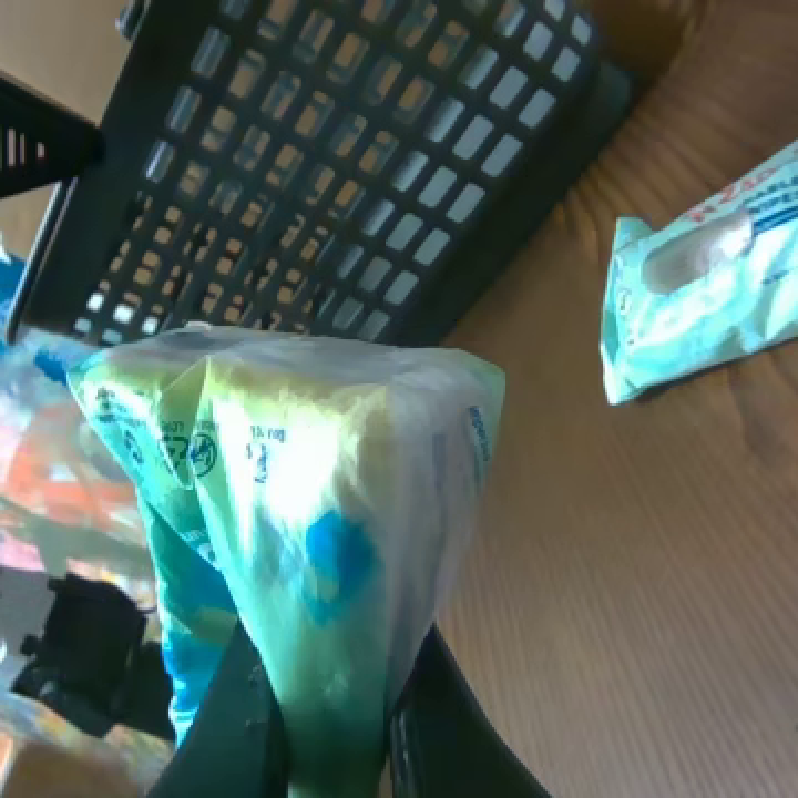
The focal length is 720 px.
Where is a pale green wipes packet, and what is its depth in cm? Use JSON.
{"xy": [790, 253], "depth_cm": 23.4}
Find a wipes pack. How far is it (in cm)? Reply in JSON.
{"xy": [302, 444], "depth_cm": 7.0}
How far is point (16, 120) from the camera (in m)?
0.267
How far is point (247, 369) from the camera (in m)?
0.080
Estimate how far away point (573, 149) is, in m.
0.443
